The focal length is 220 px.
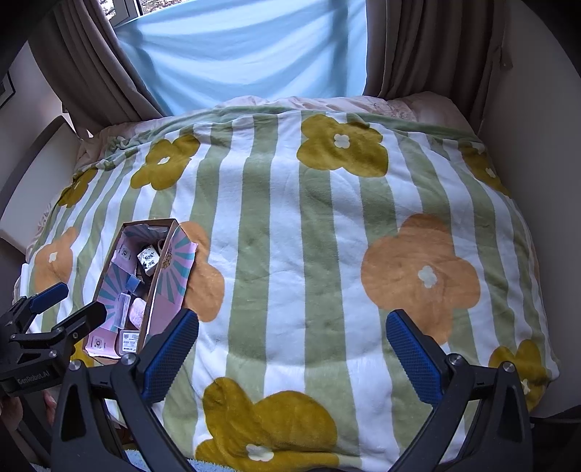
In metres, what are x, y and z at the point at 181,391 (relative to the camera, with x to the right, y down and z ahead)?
(-0.205, 0.269, 0.315)

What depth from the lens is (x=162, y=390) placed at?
6.6cm

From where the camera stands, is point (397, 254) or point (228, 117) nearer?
point (397, 254)

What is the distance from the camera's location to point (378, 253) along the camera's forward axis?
0.43 meters

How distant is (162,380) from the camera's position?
0.07 m

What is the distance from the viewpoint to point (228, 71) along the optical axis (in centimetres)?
76.3

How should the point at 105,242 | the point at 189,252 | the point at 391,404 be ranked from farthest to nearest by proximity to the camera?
the point at 105,242, the point at 189,252, the point at 391,404

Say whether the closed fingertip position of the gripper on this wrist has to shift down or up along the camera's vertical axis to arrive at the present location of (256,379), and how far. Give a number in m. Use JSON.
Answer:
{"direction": "down", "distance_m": 0.189}

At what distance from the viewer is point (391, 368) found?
1.038 ft

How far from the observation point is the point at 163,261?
1.184 feet

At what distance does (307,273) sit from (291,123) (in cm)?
46.5

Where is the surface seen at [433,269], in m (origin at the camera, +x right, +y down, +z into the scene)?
(0.299, 0.046, 0.393)

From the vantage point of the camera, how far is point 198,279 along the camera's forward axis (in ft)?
1.45

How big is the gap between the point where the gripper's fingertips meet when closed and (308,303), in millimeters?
289

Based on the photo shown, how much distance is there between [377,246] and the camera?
440 millimetres

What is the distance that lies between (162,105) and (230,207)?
88.4cm

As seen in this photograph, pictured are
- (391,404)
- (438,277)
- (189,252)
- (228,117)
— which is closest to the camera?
(391,404)

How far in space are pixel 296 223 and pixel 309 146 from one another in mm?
233

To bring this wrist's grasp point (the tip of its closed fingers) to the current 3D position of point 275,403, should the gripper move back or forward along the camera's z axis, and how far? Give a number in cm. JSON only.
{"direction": "forward", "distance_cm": 16.3}

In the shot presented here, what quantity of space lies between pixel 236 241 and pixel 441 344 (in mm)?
480

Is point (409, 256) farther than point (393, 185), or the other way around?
point (393, 185)

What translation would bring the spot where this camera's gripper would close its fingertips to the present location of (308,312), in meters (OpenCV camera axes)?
(0.031, 0.084, 0.269)

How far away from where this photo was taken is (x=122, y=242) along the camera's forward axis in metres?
0.41

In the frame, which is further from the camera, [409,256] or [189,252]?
[189,252]

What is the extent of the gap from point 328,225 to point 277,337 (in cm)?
25.2

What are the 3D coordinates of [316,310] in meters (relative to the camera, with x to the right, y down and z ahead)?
(0.047, 0.116, 0.400)

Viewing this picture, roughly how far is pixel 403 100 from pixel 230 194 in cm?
75.7
